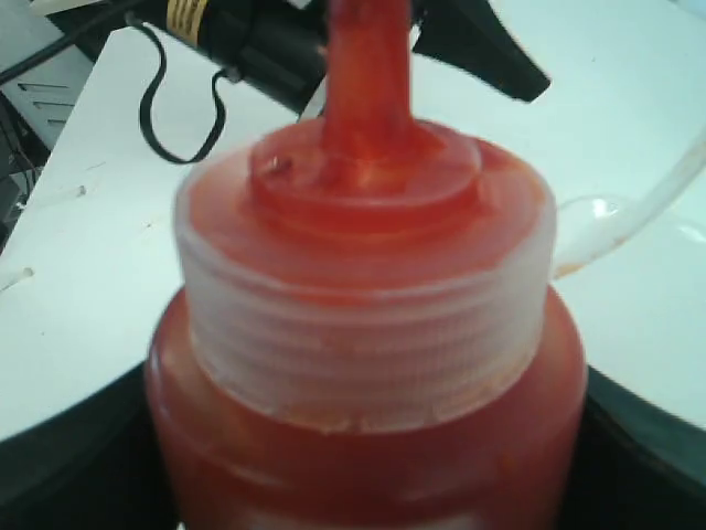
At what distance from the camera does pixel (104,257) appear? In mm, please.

453 millimetres

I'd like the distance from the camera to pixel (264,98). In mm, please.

607 millimetres

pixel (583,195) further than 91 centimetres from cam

no

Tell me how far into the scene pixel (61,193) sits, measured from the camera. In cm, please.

54.3 centimetres

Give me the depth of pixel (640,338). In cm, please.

29.8 centimetres

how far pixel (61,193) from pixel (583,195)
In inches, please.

18.8 inches

